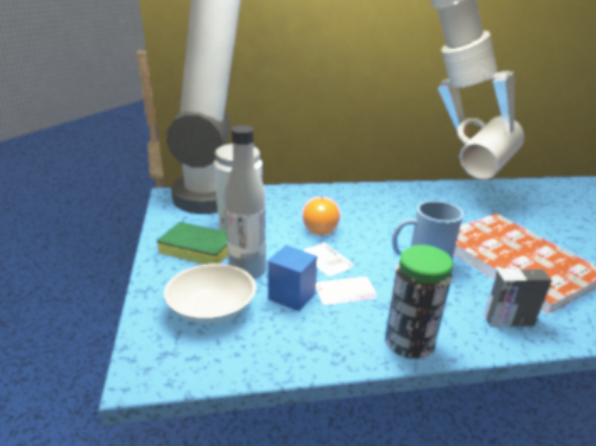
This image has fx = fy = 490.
the card at (330, 259) depth (from camera) ... 81.8cm.
the bowl at (210, 293) depth (from camera) ... 72.6cm.
the surface at (172, 142) depth (from camera) ... 88.6cm.
